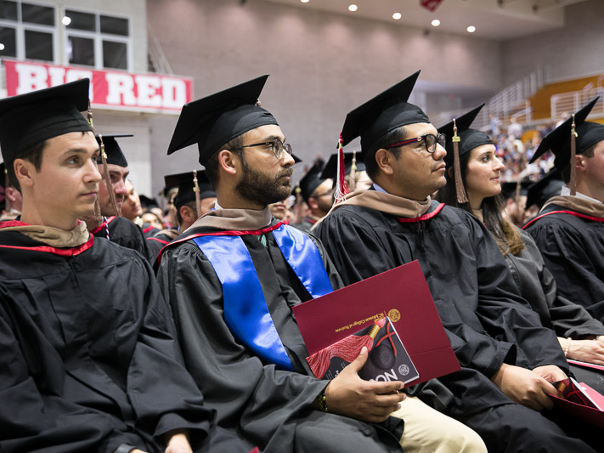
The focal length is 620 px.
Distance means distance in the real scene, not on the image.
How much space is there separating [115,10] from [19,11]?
2276 mm

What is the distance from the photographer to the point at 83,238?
2.39 meters

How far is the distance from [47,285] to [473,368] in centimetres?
189

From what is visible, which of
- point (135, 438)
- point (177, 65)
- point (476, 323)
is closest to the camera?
point (135, 438)

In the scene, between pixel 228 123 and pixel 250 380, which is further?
pixel 228 123

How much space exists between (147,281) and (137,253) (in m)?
0.15

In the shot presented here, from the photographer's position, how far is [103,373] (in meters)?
2.25

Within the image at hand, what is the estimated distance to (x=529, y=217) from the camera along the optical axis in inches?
320

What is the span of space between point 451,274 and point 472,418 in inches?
29.9

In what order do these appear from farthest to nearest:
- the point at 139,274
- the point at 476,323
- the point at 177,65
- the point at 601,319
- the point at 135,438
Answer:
the point at 177,65 → the point at 601,319 → the point at 476,323 → the point at 139,274 → the point at 135,438

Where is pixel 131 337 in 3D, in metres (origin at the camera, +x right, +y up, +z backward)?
(-0.64, -0.41, -2.31)

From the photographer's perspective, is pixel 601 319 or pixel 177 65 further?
pixel 177 65

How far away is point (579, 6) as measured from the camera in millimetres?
24377

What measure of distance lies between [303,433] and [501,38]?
26.2 meters

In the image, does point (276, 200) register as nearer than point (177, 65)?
Yes

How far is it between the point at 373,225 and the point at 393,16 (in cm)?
2069

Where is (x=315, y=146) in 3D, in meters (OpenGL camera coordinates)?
(0.47, 2.77, -21.57)

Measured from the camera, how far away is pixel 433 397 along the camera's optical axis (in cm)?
276

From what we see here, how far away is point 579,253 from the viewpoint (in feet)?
13.7

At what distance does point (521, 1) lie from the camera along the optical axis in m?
23.1

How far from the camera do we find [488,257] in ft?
11.1

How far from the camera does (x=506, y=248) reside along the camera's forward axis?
12.4 ft

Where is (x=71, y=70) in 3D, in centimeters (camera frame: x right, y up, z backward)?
(-522, 354, -1403)
